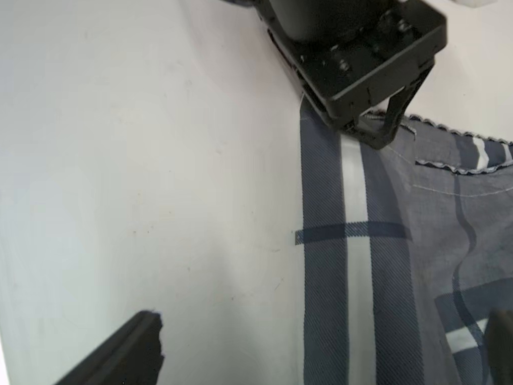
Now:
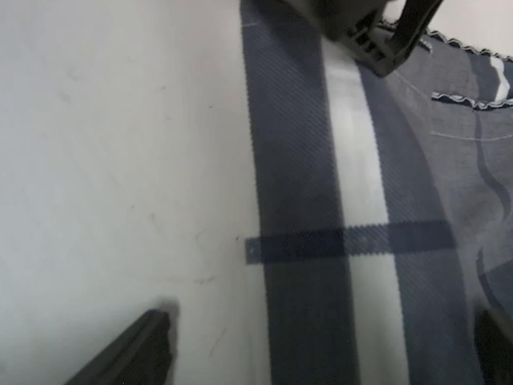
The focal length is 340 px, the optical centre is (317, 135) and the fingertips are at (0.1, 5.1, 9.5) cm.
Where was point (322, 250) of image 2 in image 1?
[334, 235]
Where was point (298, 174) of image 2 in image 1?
[324, 195]
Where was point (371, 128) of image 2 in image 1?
[363, 173]
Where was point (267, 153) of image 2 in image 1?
[308, 185]
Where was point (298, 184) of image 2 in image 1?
[324, 201]
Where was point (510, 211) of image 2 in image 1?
[477, 245]
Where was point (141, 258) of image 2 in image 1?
[246, 233]
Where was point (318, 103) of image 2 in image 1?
[336, 159]
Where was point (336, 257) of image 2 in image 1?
[340, 238]
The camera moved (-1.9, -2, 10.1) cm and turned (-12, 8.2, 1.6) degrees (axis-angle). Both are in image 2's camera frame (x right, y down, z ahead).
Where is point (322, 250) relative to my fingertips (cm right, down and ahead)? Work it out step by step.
Same point in image 1: (334, 235)
Lens distortion: small
With the camera's turn undone = (334, 235) rotated by (12, -8.2, -1.6) degrees = (287, 161)
Shift in y = 161 - 250 = -89 px
Pixels from centre = 161 - 135 = 26 px
Depth = (focal length × move down - pixels from centre × move ahead) / shift = (340 × (-2) - 26 × 10.1) / (-89) = (-680 - 262.6) / (-89) = -942.6 / (-89) = 10.6 cm
Right of the camera ≈ 0.2 cm
Down from the camera ≈ 3.4 cm
From the fingertips = (right, down, depth) - fingertips = (0.2, 3.4, 10.6) - (0.1, 5.1, 9.5) = (0.1, -1.7, 1.1) cm
Is that point where the fingertips would close? no
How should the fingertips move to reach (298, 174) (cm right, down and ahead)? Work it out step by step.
Same point in image 1: (324, 195)
Lens distortion: small, but non-square pixels can throw off triangulation
Estimated depth ≈ 11.5 cm
Right of the camera = (x - centre x) × depth / focal length = (298 - 317) × 11.5 / 340 = -0.6 cm
Down from the camera = (y - centre y) × depth / focal length = (174 - 135) × 11.5 / 340 = 1.3 cm
From the fingertips = (right, down, depth) - fingertips = (-0.6, 1.3, 11.5) - (0.1, 5.1, 9.5) = (-0.7, -3.8, 2.0) cm
Is that point where the fingertips would close? no
